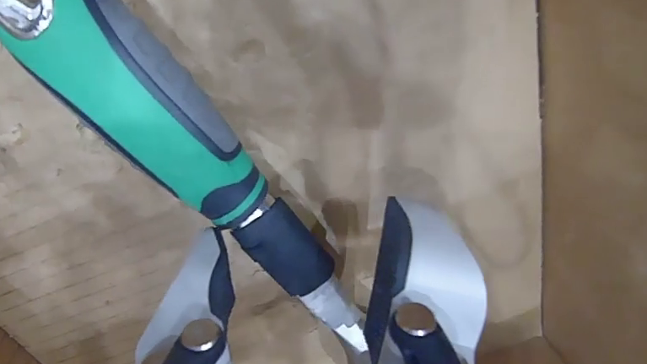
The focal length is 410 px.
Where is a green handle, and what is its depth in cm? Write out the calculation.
Location: (94, 53)
Edge pixels: (85, 120), (159, 40)
Apparent size = √((159 - 85)² + (120 - 40)²) = 109 px
Real size ≈ 2.6 cm
Depth = focal length × real size / apparent size = 410 × 2.6 / 109 = 9.8 cm
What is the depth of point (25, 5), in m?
0.085
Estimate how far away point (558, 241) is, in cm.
16.1
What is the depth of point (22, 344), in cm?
16.8
